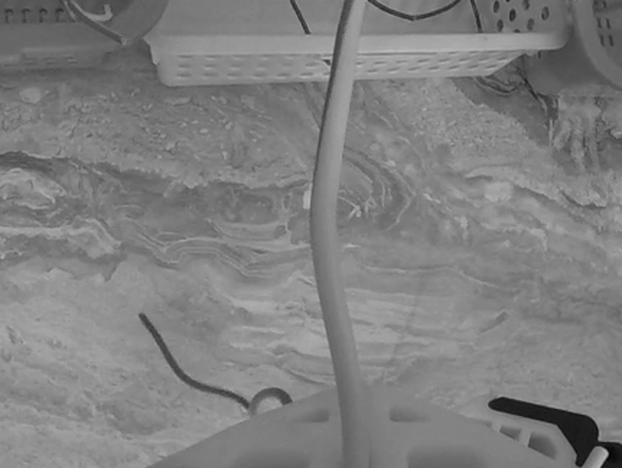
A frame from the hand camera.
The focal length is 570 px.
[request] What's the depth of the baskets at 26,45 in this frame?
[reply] From the viewpoint of this photo, the baskets at 26,45 is 23.5cm away.
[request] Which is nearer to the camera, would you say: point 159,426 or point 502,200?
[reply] Comparing point 159,426 and point 502,200, the smaller distance from the camera belongs to point 159,426.
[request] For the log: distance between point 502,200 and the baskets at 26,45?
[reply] Measured in 3D, the distance from point 502,200 to the baskets at 26,45 is 30.5cm.
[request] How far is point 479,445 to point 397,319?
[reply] Measured point to point, point 479,445 and point 397,319 are 30.0cm apart.
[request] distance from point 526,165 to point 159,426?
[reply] As the crow flies, point 526,165 to point 159,426 is 29.9cm.
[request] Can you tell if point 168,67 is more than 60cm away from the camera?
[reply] Nope.
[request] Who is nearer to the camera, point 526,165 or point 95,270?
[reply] Of point 526,165 and point 95,270, the one in front from the camera's view is point 95,270.
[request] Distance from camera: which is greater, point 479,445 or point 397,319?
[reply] Ranking point 479,445 and point 397,319 by depth, the farther comes out as point 397,319.
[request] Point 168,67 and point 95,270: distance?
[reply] Point 95,270 lies at a distance from point 168,67 of about 12.2cm.
